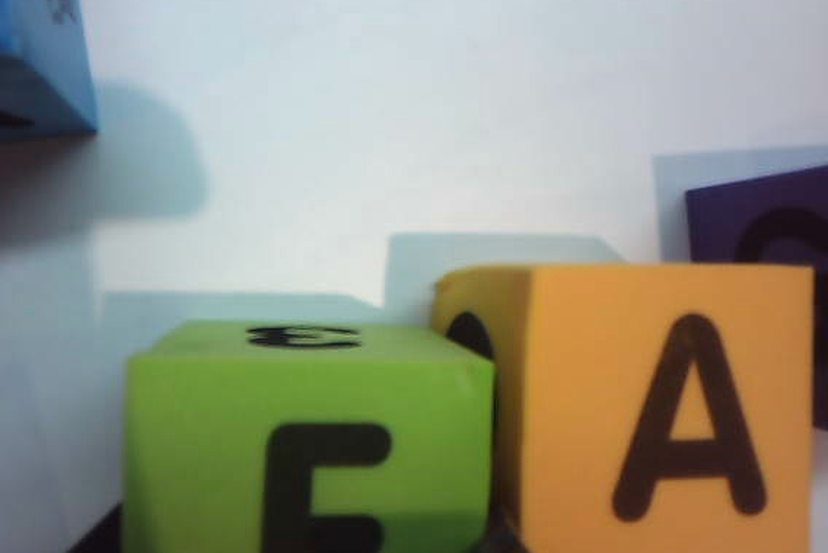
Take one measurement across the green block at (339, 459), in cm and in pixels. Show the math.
Actual size: about 4.8 cm
Opposite edges: (126, 459), (489, 459)
Size in pixels = 489 - 126 = 363 px
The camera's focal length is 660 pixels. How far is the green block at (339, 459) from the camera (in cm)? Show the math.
Depth = focal length * actual size / size in pixels = 660 * 4.8 / 363 = 8.7 cm
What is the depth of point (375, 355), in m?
0.10
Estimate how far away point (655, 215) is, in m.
0.16
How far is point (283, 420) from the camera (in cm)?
8.7
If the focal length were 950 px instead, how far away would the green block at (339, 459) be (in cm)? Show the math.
Depth = focal length * actual size / size in pixels = 950 * 4.8 / 363 = 12.6 cm
